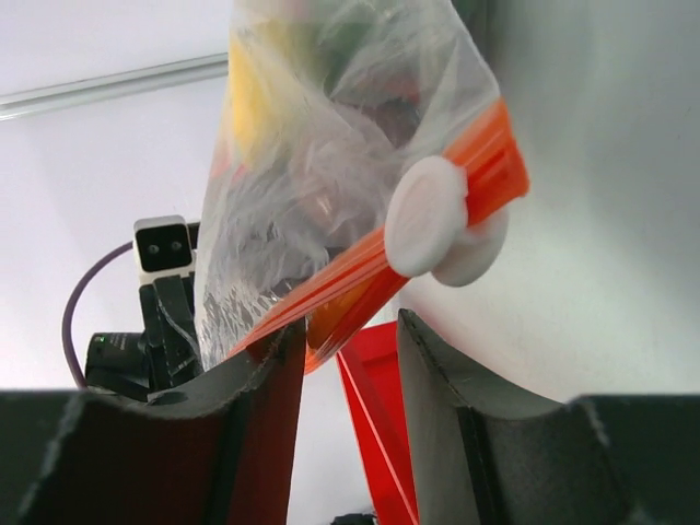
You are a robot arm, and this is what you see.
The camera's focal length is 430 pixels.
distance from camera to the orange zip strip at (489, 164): 86 millimetres.
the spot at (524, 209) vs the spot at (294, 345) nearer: The spot at (294, 345).
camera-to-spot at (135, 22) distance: 571 millimetres.
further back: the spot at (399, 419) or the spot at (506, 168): The spot at (399, 419).
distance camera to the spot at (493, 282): 248 millimetres.
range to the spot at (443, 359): 96 millimetres.
